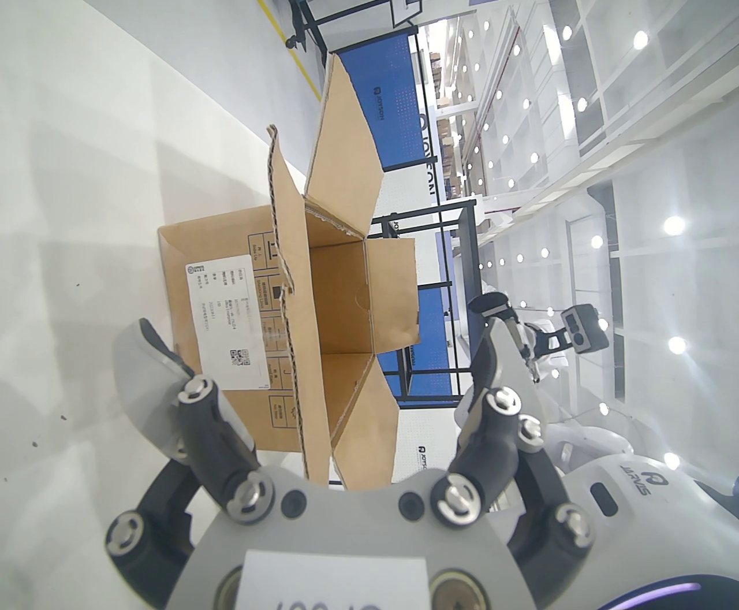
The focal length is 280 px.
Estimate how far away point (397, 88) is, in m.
3.04
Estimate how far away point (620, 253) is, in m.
3.73
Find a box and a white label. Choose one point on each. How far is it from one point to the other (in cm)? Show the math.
Box: at (288, 257), depth ≈ 12.4 cm
White label: at (221, 286), depth ≈ 26.3 cm
Gap in the image plane ≈ 9.7 cm
Depth gap = 26.3 − 12.4 = 13.9 cm
Distance = √(gap in the image plane² + depth gap²) = √(9.7² + 13.9²) = 16.9 cm
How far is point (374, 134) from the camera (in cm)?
315.1
